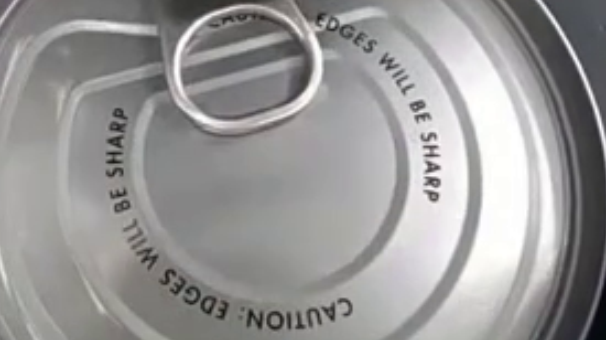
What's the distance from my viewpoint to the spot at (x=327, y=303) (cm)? ~8.7 centimeters
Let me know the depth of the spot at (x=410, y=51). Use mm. ~94 millimeters
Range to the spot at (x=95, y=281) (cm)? ~8.3 centimeters
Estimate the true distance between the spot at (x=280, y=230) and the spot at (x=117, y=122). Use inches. ~0.9 inches
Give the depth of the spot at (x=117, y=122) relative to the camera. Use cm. ~8.8 centimeters
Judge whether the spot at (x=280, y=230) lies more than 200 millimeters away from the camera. Nope
